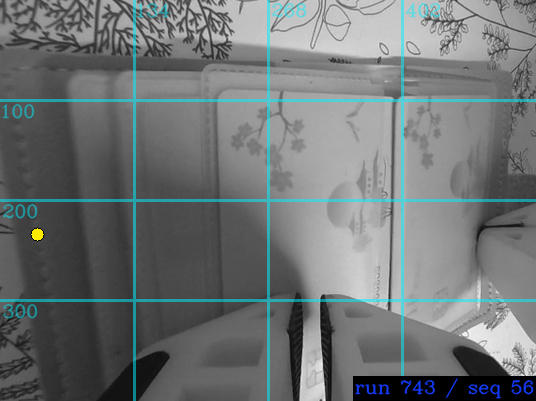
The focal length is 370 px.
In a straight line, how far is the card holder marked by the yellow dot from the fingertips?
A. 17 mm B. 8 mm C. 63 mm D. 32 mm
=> C.
